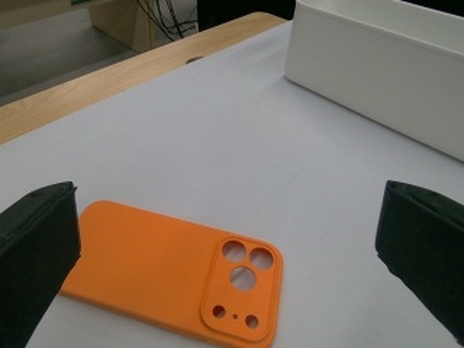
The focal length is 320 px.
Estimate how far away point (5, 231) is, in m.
0.062
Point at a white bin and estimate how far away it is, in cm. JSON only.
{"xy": [396, 80], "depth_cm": 30.3}
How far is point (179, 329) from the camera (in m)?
0.185
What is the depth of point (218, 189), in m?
0.272
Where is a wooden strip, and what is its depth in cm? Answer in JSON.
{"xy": [34, 109], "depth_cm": 37.5}
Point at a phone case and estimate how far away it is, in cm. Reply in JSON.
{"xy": [177, 280], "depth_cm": 20.2}
